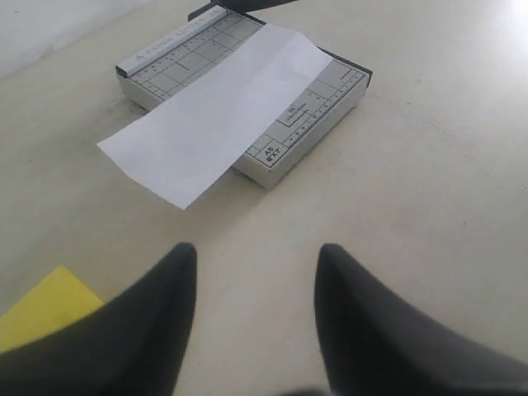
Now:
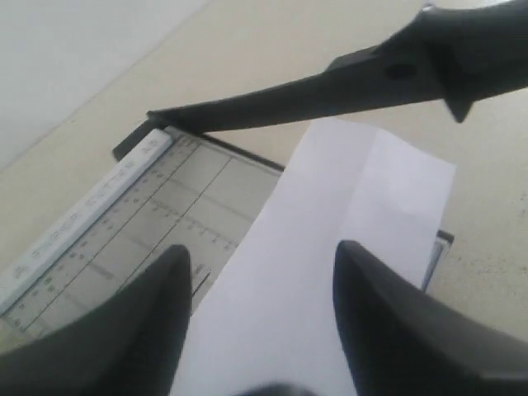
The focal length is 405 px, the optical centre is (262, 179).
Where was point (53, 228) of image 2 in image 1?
[156, 42]
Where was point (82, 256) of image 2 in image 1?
[171, 59]
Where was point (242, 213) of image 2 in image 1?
[264, 51]
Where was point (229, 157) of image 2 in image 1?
[259, 26]
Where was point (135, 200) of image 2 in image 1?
[202, 39]
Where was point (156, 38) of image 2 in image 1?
out of view
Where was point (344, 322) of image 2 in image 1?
on the gripper
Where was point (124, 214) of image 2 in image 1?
[195, 44]
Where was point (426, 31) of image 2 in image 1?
out of view
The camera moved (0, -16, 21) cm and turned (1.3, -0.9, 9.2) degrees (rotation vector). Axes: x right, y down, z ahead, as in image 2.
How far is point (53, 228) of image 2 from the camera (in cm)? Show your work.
In image 1: (156, 42)
Lens distortion: small
Without the rotation = (156, 42) rotated by (-1.3, 0.9, -9.2) degrees = (144, 71)
Parallax in y = 71 − 228 = -157 px
Pixels from centre = 71 − 179 = -108 px
Depth = (focal length × move down − pixels from centre × move ahead) ÷ parallax = (405 × (-16) − (-108) × 21) ÷ (-157) = (-6480 − (-2268)) ÷ (-157) = -4212 ÷ (-157) = 26.8 cm
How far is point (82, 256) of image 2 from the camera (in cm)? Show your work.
In image 1: (171, 59)
Lens distortion: small
Without the rotation = (171, 59) rotated by (-1.3, 0.9, -9.2) degrees = (161, 85)
Parallax in y = 85 − 256 = -171 px
Pixels from centre = 85 − 179 = -94 px
Depth = (focal length × move down − pixels from centre × move ahead) ÷ parallax = (405 × (-16) − (-94) × 21) ÷ (-171) = (-6480 − (-1974)) ÷ (-171) = -4506 ÷ (-171) = 26.4 cm
